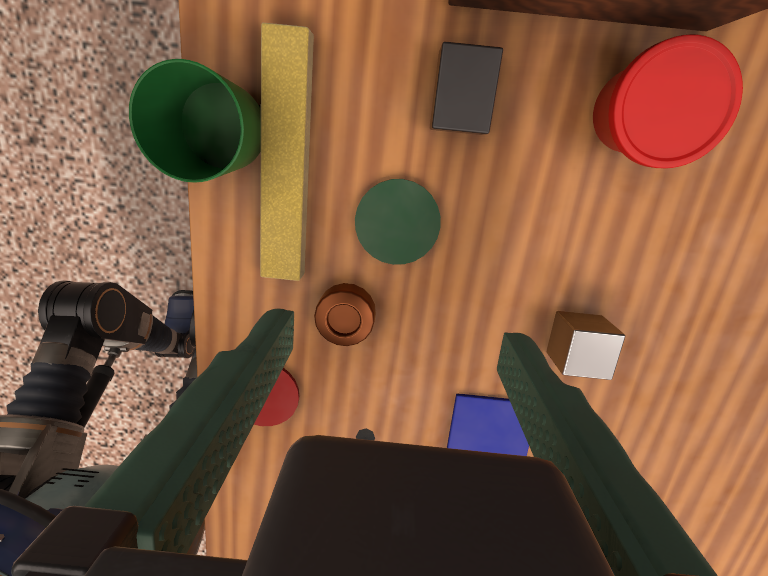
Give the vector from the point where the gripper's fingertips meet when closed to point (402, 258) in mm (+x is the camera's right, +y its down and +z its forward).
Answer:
(12, -47, 218)

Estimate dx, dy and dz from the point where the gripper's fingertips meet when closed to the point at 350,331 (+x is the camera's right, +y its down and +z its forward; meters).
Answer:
(-0.036, 0.020, 0.228)

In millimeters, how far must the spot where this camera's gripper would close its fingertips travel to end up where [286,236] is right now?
228

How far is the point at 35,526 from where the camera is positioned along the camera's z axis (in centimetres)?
41.4

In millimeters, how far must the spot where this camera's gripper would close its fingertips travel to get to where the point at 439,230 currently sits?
225

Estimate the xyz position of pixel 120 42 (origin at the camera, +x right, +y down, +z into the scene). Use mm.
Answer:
(-648, -604, 1046)

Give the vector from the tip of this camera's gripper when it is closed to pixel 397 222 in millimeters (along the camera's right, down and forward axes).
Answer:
(7, -78, 207)

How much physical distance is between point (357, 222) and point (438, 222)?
0.234 feet

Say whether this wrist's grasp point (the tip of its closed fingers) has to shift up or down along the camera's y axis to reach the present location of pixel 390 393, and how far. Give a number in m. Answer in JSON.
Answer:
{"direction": "down", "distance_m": 0.088}

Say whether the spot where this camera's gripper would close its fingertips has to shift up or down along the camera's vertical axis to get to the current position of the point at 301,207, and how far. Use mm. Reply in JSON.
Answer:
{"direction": "up", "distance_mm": 89}

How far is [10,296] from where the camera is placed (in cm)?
127.4

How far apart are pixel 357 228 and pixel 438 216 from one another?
2.84 inches

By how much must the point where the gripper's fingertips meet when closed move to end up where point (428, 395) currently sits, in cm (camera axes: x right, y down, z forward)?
(4.1, 9.0, 27.0)

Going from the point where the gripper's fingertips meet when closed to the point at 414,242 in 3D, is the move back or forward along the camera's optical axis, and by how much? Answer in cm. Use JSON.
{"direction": "forward", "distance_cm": 21.3}

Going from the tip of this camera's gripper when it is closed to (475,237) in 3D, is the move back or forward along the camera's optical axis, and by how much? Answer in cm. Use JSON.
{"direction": "forward", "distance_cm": 21.6}

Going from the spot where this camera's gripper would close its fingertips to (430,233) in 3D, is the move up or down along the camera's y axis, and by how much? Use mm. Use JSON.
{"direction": "up", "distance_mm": 69}

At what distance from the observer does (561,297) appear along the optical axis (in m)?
0.399

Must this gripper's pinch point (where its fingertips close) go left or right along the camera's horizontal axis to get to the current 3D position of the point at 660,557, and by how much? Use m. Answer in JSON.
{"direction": "right", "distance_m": 0.043}

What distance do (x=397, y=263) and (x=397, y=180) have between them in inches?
2.89

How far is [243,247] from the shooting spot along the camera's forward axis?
1.293ft
